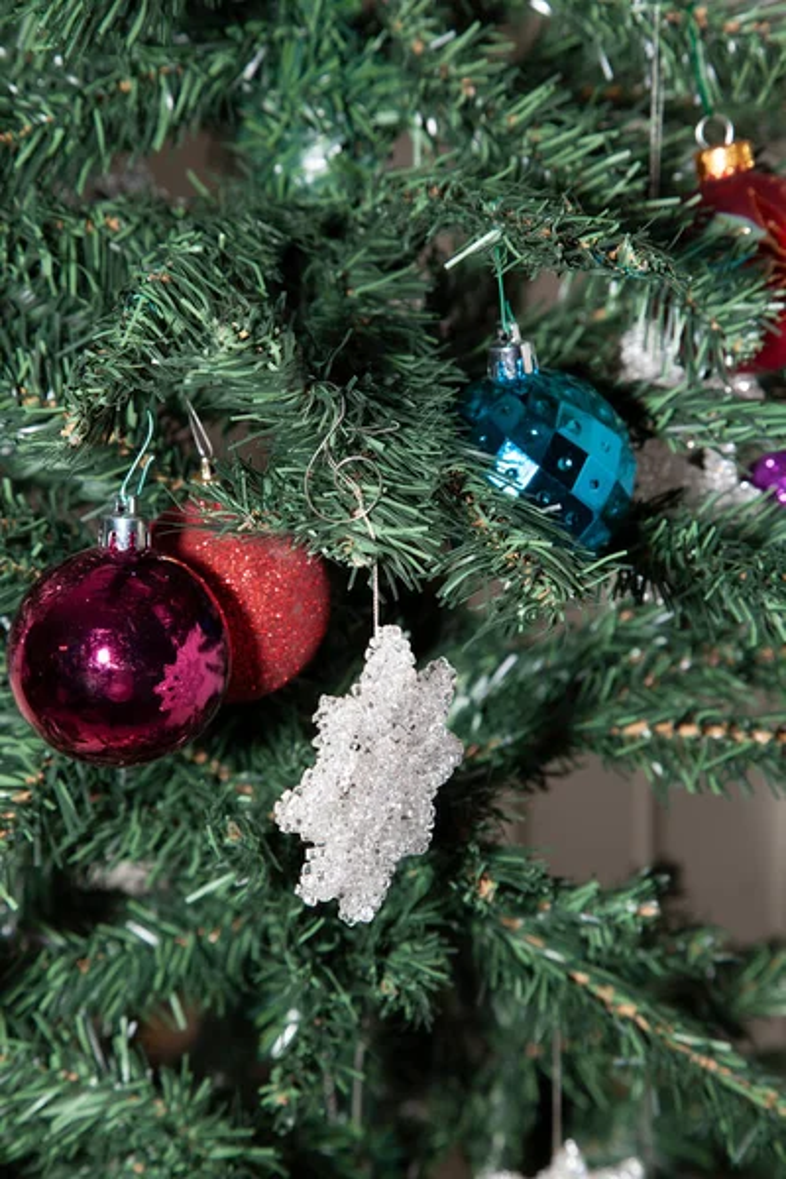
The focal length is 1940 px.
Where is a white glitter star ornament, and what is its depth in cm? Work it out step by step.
Pixel: (372, 777)
Edges: (340, 914), (407, 639)
Size in the image = √((407 - 340)² + (914 - 639)²) = 283 px
Actual size ≈ 7.9 cm
Depth = focal length × actual size / size in the image = 1940 × 7.9 / 283 = 54.2 cm
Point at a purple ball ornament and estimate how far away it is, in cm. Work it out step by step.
Pixel: (118, 651)
Edges: (105, 765), (134, 502)
Size in the image = √((134 - 105)² + (765 - 502)²) = 265 px
Actual size ≈ 7.2 cm
Depth = focal length × actual size / size in the image = 1940 × 7.2 / 265 = 52.7 cm
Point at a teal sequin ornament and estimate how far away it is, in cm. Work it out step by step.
Pixel: (553, 441)
Edges: (490, 350), (617, 523)
Size in the image = √((617 - 490)² + (523 - 350)²) = 215 px
Actual size ≈ 6.2 cm
Depth = focal length × actual size / size in the image = 1940 × 6.2 / 215 = 55.9 cm
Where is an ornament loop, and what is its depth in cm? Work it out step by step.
Pixel: (134, 466)
Edges: (124, 505), (152, 415)
Size in the image = √((152 - 124)² + (505 - 415)²) = 94 px
Actual size ≈ 2.7 cm
Depth = focal length × actual size / size in the image = 1940 × 2.7 / 94 = 55.7 cm
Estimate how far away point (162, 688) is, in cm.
52.5
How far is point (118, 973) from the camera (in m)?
0.632
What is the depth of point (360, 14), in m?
0.635
